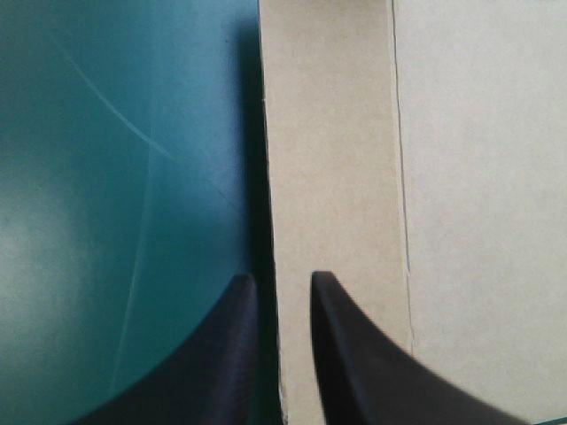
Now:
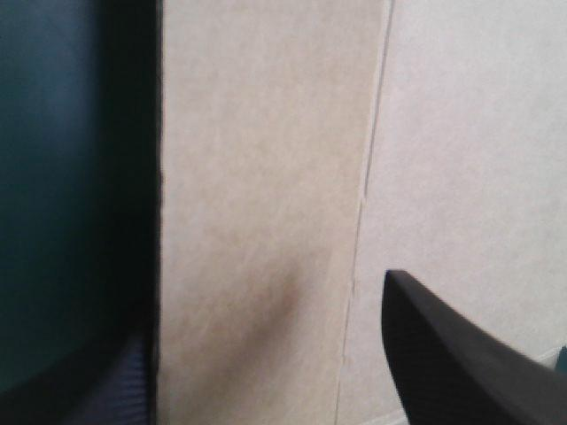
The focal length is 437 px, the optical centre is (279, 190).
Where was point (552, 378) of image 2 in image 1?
on the gripper
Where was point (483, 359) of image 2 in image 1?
on the gripper
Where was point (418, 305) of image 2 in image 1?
on the gripper
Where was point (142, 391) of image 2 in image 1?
on the gripper
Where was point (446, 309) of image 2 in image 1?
on the gripper
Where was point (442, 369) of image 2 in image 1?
on the gripper
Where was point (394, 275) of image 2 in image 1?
on the gripper
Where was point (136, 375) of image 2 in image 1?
on the gripper
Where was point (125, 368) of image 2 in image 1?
on the gripper
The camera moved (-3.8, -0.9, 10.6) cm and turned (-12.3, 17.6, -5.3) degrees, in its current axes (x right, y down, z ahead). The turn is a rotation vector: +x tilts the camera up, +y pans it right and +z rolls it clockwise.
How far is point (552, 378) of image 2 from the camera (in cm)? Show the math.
Same point in image 1: it moves with the camera, so can't triangulate
Depth ≈ 6.9 cm
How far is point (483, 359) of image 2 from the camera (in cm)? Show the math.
Same point in image 1: it moves with the camera, so can't triangulate
Depth ≈ 7.5 cm
